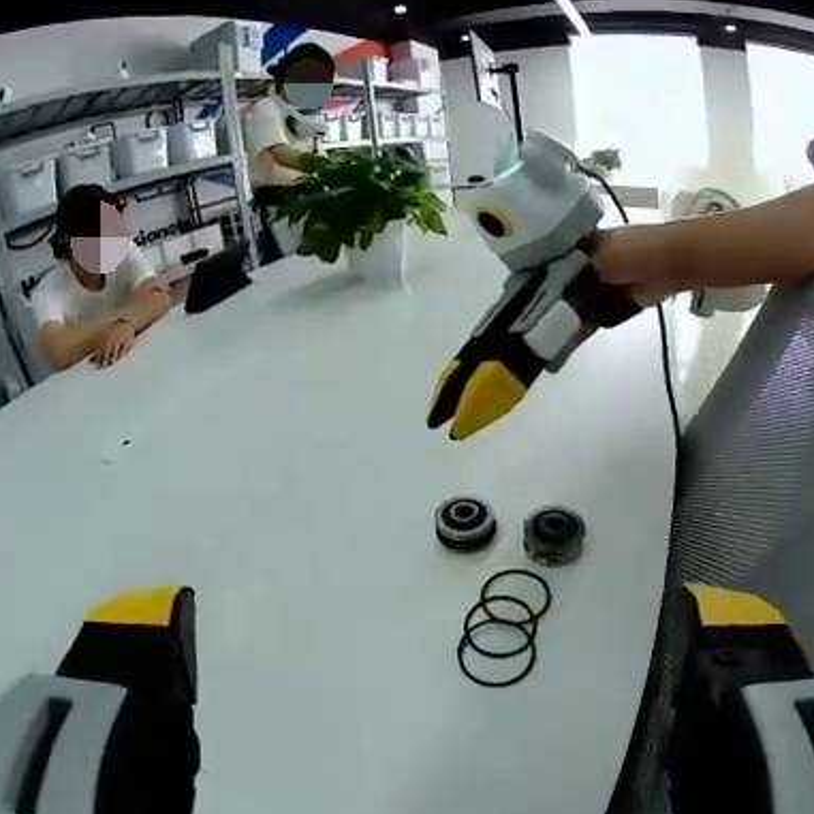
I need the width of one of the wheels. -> 4.1 cm
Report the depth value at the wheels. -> Somewhere near 29.6 cm.
